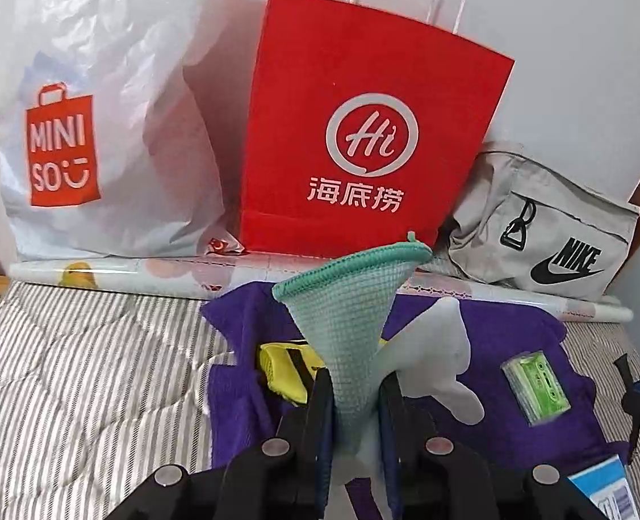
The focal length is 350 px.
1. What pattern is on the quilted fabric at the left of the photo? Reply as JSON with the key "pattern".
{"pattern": "stripes"}
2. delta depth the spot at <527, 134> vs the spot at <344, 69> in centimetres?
Approximately 15.7 centimeters.
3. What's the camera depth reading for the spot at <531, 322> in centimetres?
Maybe 34.0 centimeters.
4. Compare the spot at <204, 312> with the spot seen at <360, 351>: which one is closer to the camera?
Should be the spot seen at <360, 351>.
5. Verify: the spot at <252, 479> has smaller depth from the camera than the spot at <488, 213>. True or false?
true
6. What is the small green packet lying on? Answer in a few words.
The purple cloth
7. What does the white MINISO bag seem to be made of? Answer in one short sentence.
It seems to be made of thin plastic.
